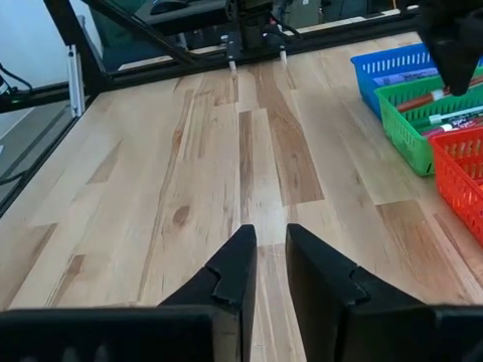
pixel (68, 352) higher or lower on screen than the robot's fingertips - lower
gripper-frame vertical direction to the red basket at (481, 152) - down
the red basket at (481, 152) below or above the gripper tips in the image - above
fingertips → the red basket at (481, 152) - 28.1 cm
